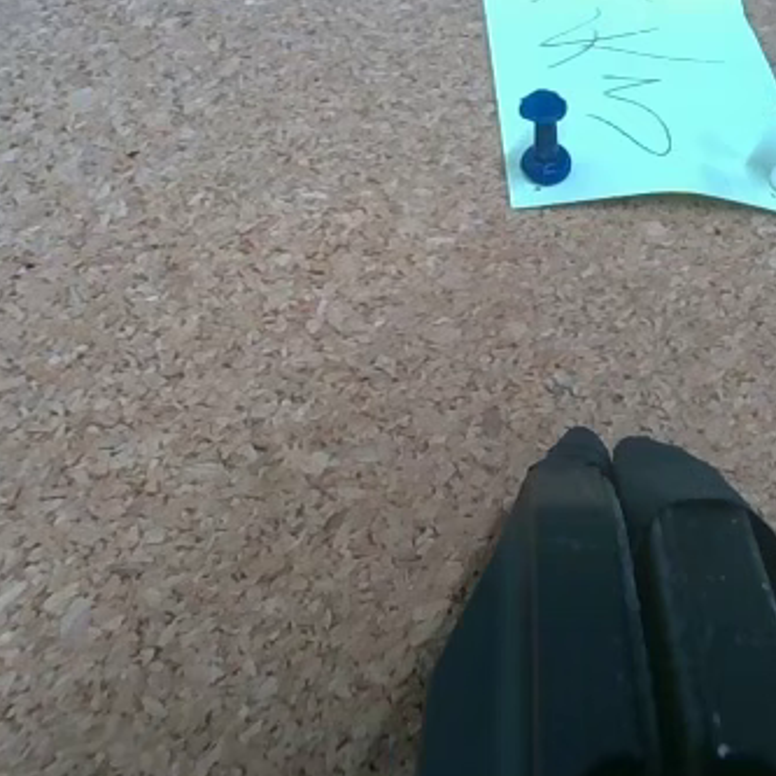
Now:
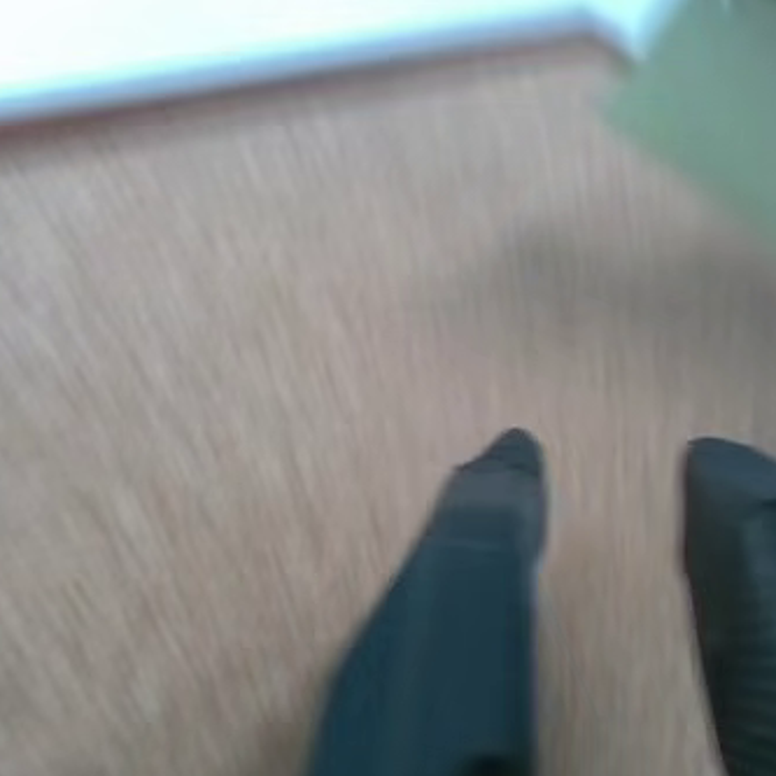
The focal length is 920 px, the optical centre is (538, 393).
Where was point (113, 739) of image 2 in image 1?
out of view
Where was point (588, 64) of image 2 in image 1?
out of view
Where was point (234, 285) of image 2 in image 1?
[40, 1]
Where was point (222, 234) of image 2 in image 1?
out of view
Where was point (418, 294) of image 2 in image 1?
out of view
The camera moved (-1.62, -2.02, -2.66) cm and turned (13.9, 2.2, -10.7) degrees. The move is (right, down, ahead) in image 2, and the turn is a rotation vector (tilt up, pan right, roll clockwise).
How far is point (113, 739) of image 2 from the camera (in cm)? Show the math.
Match in image 1: out of view, so can't triangulate
Depth by eye ~ 11.3 cm
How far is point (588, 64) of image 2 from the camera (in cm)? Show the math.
Match in image 1: out of view, so can't triangulate
Depth by eye ~ 34.2 cm
